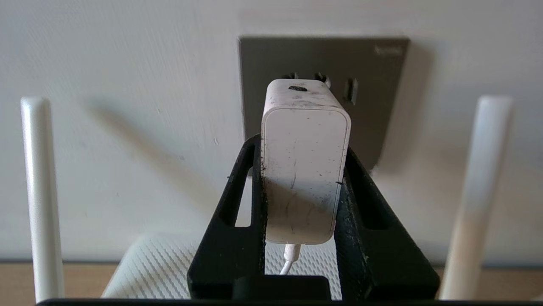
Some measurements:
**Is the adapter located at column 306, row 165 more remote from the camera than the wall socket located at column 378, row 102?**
Nope

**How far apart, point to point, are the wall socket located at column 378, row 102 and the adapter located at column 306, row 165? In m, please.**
0.086 m

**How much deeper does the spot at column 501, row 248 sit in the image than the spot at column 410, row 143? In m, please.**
0.046 m

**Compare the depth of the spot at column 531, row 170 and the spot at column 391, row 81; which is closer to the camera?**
The spot at column 391, row 81

